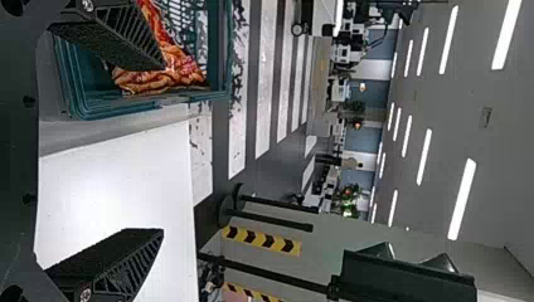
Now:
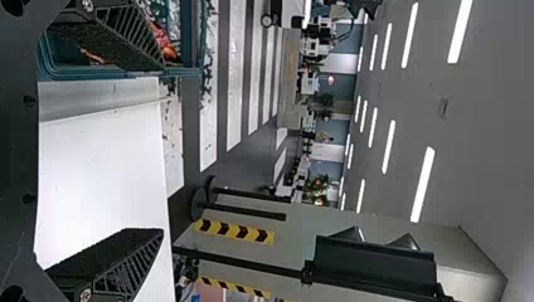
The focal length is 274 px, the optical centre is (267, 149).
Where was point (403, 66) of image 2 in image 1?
[441, 72]
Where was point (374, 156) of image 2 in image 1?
[408, 166]
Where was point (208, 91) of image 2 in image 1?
[238, 100]
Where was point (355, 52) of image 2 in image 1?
[389, 57]
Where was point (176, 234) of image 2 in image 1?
[204, 240]
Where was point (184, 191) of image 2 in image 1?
[212, 198]
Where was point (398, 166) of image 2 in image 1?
[434, 178]
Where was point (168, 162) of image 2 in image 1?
[197, 170]
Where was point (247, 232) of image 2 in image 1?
[273, 241]
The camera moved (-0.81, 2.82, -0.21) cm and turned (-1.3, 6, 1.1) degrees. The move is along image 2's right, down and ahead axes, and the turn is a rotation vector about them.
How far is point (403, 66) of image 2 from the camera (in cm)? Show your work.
Match in image 1: (441, 72)
Lens distortion: small
With the camera's turn undone = (441, 72) rotated by (1.3, -6, -1.1) degrees = (403, 67)
Parallax in y = 67 - 66 = 1 px, too small to triangulate
Depth ≈ 584.7 cm
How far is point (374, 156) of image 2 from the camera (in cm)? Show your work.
Match in image 1: (408, 166)
Lens distortion: small
With the camera's turn undone = (408, 166) rotated by (1.3, -6, -1.1) degrees = (374, 157)
Parallax in y = 157 - 156 = 1 px, too small to triangulate
Depth ≈ 762.3 cm
